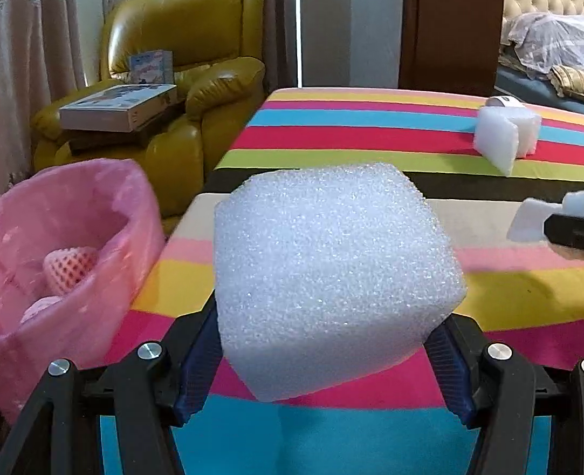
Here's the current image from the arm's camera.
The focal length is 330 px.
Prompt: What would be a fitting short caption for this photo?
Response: Gripper holding white foam over colourful stripes

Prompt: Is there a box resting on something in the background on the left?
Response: Yes, there is.

Prompt: Relative to the big white foam block @ (x=330, y=273), how far back does the point @ (x=583, y=52) sit? Report lengths in mm. Just the number.
Response: 974

Prompt: I want to know how far the pink-lined bin @ (x=71, y=333) is from the camera. Report lengths in mm. Just the number.
Response: 153

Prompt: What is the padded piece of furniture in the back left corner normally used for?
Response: It is normally used for sitting and relaxing.

